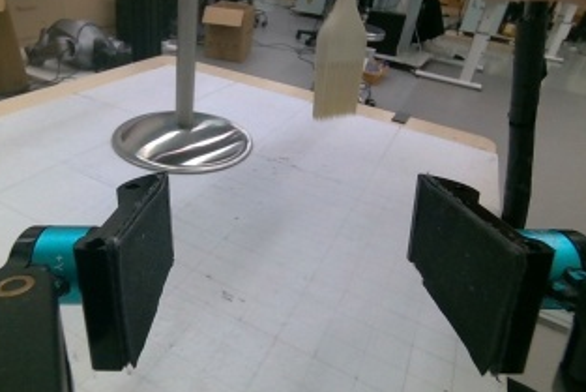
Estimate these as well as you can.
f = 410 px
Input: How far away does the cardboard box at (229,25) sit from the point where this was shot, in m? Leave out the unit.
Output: 2.863
